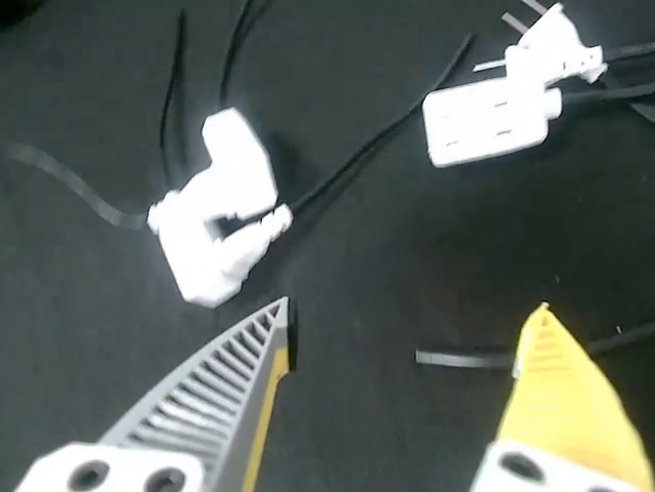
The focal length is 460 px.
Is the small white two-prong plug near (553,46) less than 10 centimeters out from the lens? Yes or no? No.
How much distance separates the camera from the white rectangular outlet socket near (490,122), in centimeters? 20.0 centimeters.
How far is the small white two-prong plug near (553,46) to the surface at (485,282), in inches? 4.5 inches.
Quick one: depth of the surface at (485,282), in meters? 0.206 meters.
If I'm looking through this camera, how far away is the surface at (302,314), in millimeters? 225 millimeters.
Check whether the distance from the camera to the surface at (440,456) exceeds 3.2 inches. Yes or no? Yes.
